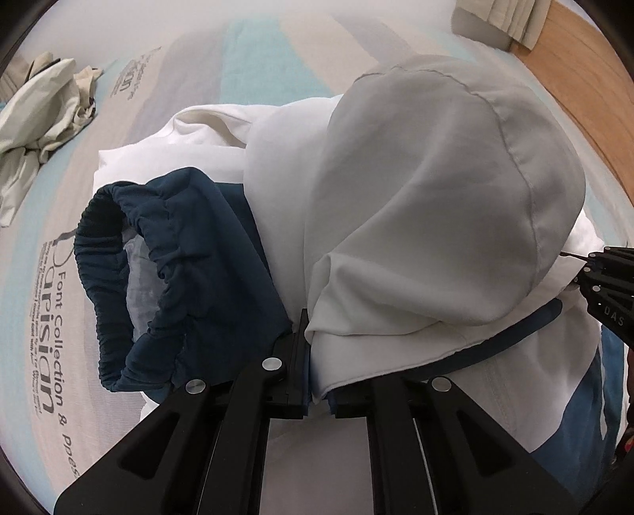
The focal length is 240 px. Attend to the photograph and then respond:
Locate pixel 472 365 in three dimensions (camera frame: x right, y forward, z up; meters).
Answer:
(0.094, 0.114, -0.061)

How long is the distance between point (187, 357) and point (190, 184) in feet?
0.250

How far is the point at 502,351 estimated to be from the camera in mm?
116

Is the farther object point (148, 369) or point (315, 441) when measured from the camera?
point (315, 441)

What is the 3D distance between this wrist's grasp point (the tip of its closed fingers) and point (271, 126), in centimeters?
11.9

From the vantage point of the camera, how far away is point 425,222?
0.071m

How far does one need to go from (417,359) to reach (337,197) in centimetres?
6.5

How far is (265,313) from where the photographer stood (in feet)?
0.308

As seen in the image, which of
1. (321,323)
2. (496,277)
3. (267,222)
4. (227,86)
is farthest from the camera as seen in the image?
(227,86)

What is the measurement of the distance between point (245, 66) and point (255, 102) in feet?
0.462

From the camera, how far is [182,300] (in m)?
0.084

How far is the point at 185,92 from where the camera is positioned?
265 mm

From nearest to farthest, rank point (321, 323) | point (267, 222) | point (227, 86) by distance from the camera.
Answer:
1. point (321, 323)
2. point (267, 222)
3. point (227, 86)

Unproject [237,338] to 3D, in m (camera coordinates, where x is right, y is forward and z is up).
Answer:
(-0.030, 0.091, -0.031)

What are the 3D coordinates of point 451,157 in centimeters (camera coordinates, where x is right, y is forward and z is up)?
(4.2, 6.2, 3.2)

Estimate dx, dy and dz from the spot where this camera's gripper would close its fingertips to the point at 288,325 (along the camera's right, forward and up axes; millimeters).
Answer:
(-10, -35, 9)

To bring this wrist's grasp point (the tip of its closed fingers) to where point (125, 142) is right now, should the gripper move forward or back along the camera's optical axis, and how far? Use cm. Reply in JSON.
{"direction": "forward", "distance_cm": 9.4}

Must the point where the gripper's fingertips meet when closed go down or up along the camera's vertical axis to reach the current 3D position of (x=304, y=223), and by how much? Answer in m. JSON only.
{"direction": "up", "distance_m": 0.051}

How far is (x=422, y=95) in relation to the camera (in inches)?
2.70

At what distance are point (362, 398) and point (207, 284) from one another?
0.229 ft

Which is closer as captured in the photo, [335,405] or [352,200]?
[335,405]

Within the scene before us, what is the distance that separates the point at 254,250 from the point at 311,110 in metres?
0.099

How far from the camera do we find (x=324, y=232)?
0.097 m

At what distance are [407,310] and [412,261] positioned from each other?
0.016m

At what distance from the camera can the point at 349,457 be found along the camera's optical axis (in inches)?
3.61

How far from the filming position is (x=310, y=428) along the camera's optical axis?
4.01 inches

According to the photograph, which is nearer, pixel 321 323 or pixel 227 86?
pixel 321 323
